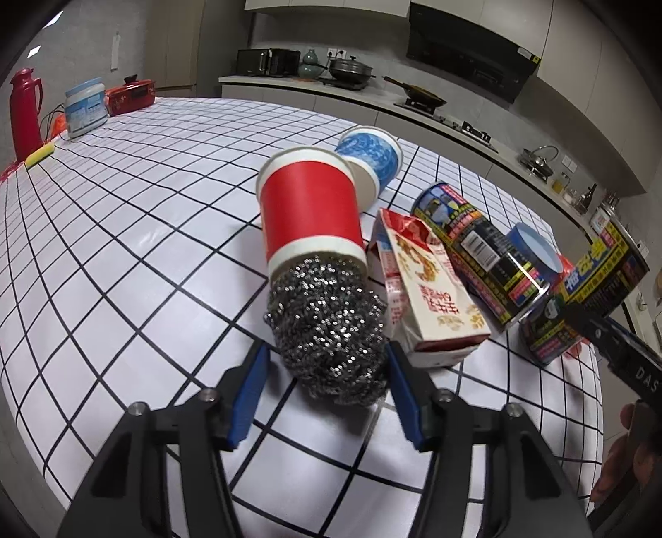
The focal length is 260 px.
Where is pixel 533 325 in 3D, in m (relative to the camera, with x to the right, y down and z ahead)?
(0.171, 0.035, 0.149)

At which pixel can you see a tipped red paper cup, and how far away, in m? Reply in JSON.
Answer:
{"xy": [309, 207], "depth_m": 0.123}

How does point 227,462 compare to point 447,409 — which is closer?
point 447,409

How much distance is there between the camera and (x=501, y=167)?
3.744ft

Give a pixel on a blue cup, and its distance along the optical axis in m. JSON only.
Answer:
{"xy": [370, 159], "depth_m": 0.192}

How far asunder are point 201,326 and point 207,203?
0.403ft

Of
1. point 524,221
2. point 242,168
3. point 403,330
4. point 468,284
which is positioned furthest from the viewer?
point 524,221

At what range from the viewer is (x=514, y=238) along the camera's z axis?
17.8 cm

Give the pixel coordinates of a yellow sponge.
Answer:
(39, 155)

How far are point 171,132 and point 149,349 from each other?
392mm

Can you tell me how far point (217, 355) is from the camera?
0.393 feet

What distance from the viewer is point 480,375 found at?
0.135m

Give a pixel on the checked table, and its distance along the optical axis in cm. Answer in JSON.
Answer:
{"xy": [124, 248], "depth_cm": 15.0}

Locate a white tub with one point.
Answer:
(85, 106)

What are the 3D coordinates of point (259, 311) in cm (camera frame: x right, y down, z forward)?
(-3.7, 1.7, 14.2)

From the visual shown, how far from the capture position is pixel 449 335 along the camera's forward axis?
110 mm

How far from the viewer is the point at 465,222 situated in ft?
0.561

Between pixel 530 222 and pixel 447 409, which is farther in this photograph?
pixel 530 222

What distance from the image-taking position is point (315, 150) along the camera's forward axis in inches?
5.63

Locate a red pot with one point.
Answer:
(130, 97)

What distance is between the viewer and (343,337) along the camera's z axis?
9.7 centimetres

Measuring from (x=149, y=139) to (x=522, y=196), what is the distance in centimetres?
181.4

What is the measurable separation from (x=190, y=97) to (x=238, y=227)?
2144 mm
